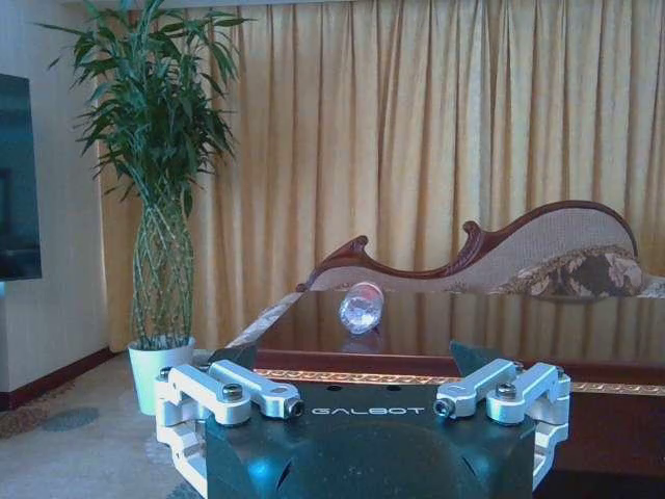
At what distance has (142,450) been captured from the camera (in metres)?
1.742

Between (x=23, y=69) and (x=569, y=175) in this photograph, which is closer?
(x=23, y=69)

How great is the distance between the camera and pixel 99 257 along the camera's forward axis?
2780 mm

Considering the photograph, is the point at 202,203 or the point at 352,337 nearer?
the point at 352,337

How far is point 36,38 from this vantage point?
7.443 feet

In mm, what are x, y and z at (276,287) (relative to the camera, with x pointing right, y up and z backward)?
(-392, -217, -2754)

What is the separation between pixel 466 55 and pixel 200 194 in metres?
1.904

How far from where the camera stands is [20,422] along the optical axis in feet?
6.511

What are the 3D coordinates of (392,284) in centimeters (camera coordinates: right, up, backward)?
(27.9, -14.3, -200.8)

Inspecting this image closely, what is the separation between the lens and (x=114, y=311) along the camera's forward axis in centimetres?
282.6

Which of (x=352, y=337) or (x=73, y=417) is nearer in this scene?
(x=352, y=337)

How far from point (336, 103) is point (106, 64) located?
130.2cm

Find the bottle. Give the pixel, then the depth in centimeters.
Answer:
[360,307], 62.9 centimeters

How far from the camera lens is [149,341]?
6.875 ft

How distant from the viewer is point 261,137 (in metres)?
2.666

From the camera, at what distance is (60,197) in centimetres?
244.4

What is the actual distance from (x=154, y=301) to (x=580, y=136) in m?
2.696

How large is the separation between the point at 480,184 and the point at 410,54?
0.928 m
